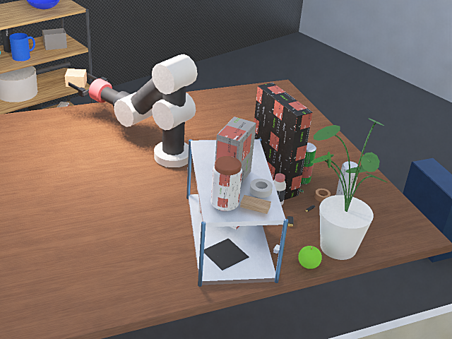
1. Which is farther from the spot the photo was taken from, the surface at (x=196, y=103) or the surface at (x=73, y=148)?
The surface at (x=196, y=103).
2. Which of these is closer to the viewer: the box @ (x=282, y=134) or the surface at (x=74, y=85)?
The box @ (x=282, y=134).
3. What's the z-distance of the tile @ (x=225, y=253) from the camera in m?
1.72 m.
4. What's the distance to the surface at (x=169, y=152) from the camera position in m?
2.06 m.
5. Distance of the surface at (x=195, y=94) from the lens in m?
2.50 m.
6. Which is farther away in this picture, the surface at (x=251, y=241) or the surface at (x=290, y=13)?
The surface at (x=290, y=13).
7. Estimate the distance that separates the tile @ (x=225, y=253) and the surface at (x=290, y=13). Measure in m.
4.06 m.
